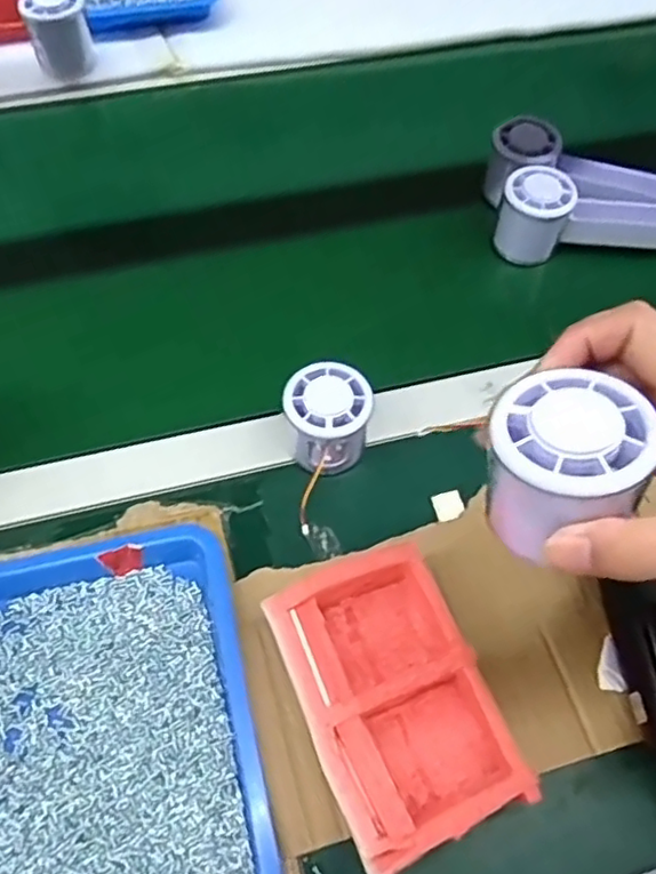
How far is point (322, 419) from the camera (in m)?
0.45
